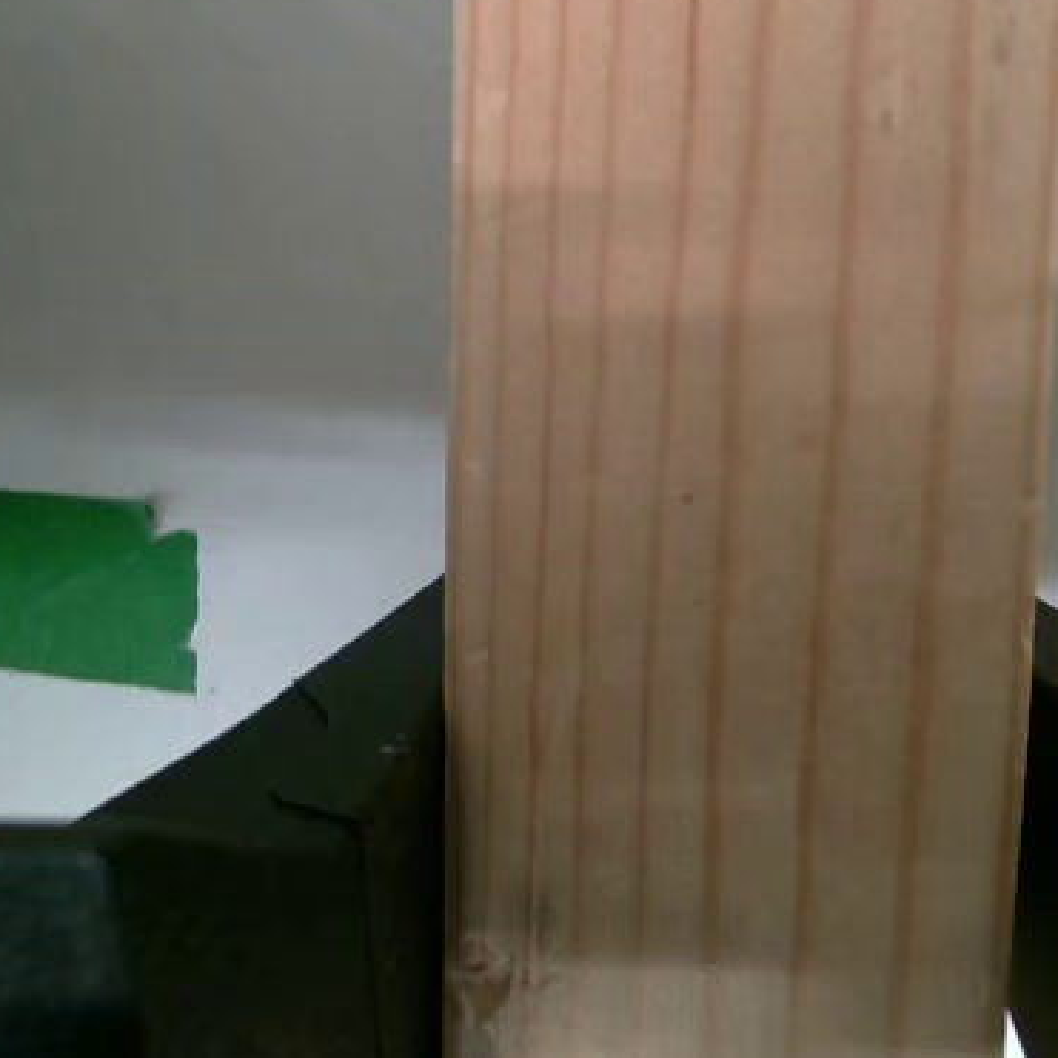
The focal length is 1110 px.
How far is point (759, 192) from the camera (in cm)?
6.7
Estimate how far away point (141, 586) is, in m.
0.153
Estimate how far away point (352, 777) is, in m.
0.063
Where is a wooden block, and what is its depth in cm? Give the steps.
Position in the image: (762, 55)
Edge pixels: (453, 440), (1043, 451)
Apparent size = sqrt((1043 - 453)^2 + (451 - 440)^2) = 590 px
Real size ≈ 3.7 cm
Distance = focal length * real size / apparent size = 1110 * 3.7 / 590 = 7.0 cm
